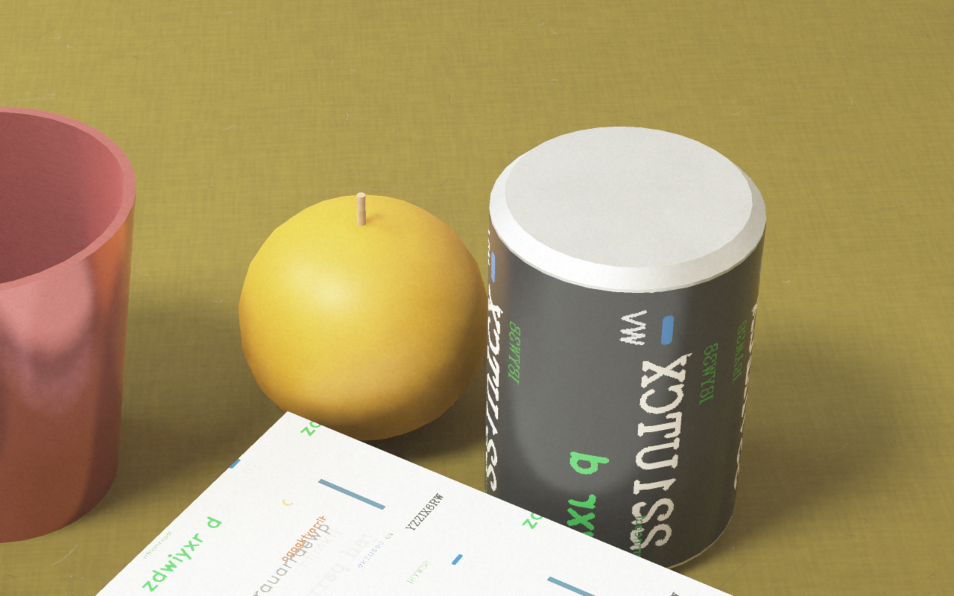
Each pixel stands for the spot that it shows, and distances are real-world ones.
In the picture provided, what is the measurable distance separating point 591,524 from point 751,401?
0.101 meters

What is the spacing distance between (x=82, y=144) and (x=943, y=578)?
27.6 centimetres

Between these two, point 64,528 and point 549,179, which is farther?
point 64,528

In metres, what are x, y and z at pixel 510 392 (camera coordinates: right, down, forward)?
(0.009, 0.026, 0.602)

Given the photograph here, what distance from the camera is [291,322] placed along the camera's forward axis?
0.634m

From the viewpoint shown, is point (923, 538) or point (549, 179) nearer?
point (549, 179)

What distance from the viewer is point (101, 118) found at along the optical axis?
2.679 ft

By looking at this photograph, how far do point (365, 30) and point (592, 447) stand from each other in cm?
32.0

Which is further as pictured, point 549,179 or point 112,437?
point 112,437

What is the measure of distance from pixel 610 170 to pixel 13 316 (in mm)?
164

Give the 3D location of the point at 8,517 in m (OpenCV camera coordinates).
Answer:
(-0.134, 0.063, 0.629)

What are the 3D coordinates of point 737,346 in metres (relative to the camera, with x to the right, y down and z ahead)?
(0.070, 0.013, 0.591)

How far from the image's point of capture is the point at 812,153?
2.633ft

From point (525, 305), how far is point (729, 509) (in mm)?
102

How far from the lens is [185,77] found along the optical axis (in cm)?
84.0

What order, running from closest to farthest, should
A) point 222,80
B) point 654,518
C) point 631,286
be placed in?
point 631,286
point 654,518
point 222,80

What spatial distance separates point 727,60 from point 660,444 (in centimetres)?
29.5

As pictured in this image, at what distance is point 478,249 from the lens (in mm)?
754

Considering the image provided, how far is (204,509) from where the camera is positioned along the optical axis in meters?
0.608

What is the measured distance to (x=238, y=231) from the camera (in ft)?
2.495

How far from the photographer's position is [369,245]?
63.8 cm

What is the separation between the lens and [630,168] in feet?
1.959

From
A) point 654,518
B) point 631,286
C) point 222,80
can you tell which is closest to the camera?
point 631,286
